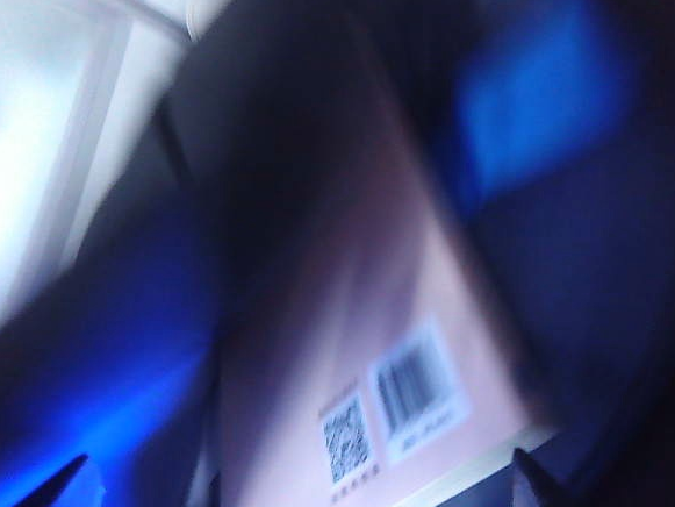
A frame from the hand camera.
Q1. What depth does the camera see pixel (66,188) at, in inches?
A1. 26.4 inches

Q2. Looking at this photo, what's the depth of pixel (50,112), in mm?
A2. 642 millimetres

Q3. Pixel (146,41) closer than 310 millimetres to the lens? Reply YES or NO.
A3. NO

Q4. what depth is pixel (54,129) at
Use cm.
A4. 64.6 centimetres

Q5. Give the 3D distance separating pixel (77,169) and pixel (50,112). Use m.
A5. 0.073 metres

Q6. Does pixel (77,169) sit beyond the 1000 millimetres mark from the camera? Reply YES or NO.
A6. NO

